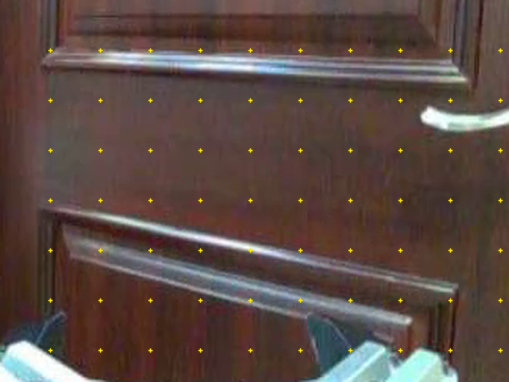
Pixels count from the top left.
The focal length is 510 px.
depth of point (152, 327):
569 mm
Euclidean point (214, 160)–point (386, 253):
172 mm
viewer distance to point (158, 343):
569 mm
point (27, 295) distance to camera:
618 mm
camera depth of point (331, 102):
488 mm
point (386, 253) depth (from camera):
485 mm
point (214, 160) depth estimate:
527 mm
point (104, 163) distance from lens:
567 mm
